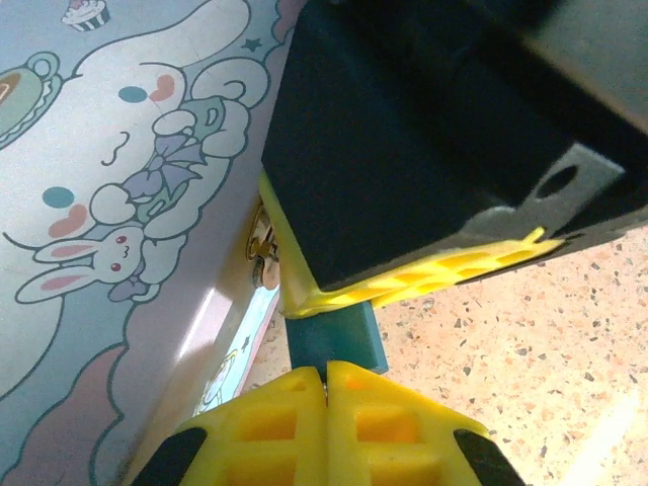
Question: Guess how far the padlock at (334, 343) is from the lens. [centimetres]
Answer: 9.3 centimetres

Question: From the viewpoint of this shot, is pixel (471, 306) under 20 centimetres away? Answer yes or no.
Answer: yes

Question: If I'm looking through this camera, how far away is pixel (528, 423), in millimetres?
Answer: 140 millimetres

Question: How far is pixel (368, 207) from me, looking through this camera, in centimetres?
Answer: 6.2 centimetres

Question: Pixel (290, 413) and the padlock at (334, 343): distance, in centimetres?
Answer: 2.5 centimetres

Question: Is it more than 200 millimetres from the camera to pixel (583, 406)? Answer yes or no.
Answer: no

